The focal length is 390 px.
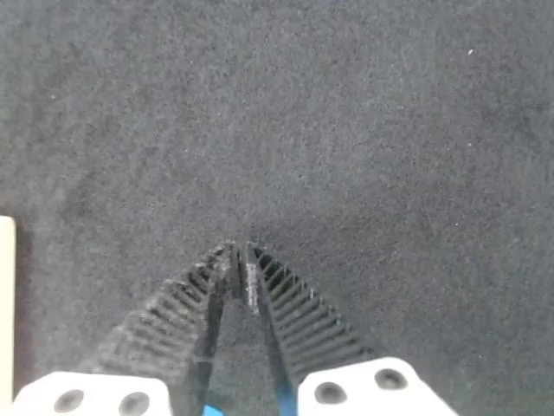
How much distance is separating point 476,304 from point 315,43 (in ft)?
0.348

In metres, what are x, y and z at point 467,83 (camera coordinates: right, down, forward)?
(0.066, -0.040, 0.133)

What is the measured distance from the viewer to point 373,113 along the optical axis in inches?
5.17

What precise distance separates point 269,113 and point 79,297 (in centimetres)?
8.6

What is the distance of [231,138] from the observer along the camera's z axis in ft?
0.419

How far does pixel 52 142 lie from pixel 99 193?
0.069ft

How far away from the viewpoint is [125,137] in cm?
12.5

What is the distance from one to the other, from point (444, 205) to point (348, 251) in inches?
1.45

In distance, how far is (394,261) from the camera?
0.447 feet

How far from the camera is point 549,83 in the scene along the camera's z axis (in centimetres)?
13.6

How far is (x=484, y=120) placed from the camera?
0.442ft

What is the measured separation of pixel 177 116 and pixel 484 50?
0.344 feet

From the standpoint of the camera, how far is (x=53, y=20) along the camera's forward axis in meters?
0.120

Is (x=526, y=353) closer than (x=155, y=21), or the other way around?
(x=155, y=21)

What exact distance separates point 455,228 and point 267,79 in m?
0.082

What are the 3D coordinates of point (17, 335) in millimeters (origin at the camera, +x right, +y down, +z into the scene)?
(-82, 43, 127)

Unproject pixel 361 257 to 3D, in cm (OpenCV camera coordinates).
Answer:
(3.1, 1.9, 13.5)

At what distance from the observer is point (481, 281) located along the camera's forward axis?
5.50 inches

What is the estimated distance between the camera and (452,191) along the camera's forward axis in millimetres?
136

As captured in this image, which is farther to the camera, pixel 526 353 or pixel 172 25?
pixel 526 353
